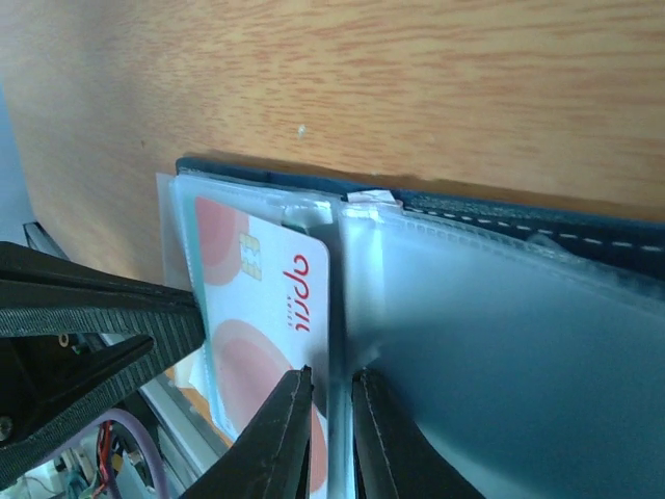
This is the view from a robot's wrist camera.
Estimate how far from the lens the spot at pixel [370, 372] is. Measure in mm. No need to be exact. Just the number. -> 87
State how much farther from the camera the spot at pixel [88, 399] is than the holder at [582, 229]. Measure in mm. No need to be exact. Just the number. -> 71
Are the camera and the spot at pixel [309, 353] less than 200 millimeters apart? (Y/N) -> Y
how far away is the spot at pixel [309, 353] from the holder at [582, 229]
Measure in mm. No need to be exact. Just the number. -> 60
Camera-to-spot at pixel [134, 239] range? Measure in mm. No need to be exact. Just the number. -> 207
